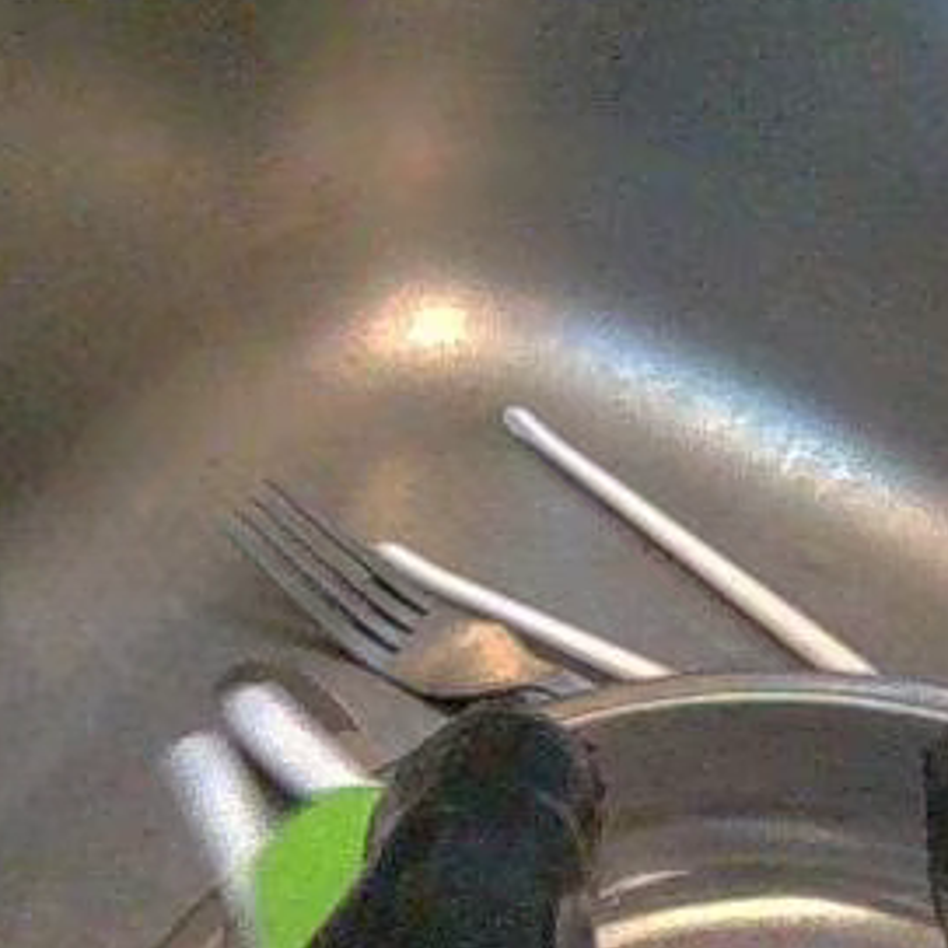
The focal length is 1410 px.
The actual length of the thin utensil seen at [449, 655] is close to 64 millimetres.
